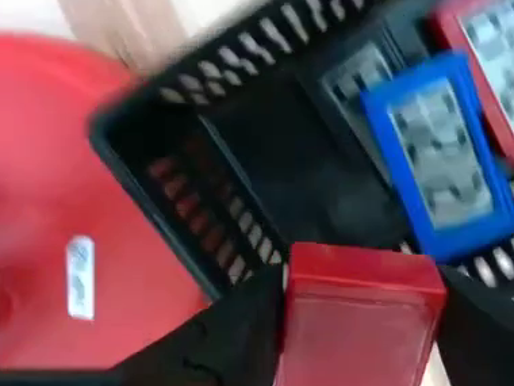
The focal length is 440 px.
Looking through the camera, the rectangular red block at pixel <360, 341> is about 9.2 cm away.
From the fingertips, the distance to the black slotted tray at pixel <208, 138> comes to 8.9 cm.
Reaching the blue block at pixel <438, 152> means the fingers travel 3.0 cm to the right, 2.2 cm up and 4.7 cm forward.
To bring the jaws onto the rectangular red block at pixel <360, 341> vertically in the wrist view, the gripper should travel 0.3 cm down.
